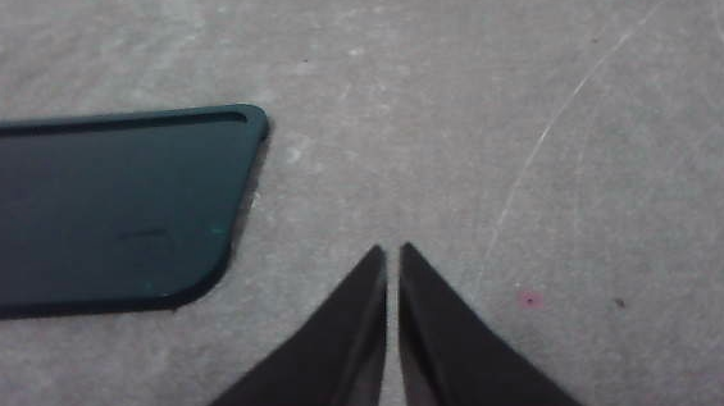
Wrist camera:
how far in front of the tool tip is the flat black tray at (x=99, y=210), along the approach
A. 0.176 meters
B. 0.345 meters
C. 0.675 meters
A
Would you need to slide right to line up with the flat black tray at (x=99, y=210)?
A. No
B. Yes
A
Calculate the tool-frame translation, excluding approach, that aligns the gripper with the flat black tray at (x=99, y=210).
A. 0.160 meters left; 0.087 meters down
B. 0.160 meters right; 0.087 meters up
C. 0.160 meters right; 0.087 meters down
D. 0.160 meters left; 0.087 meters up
A
